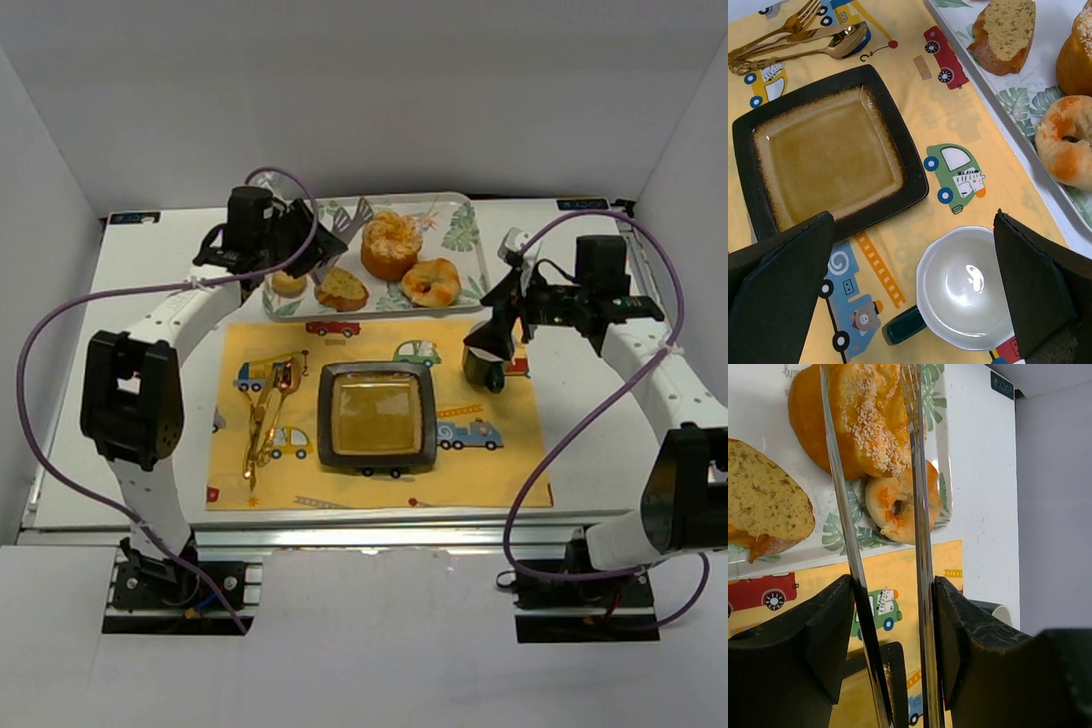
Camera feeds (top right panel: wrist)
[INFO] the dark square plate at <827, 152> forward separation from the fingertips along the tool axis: 179 mm
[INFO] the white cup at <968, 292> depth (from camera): 300 mm
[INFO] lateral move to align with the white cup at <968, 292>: right by 49 mm
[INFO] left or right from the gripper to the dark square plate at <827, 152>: left
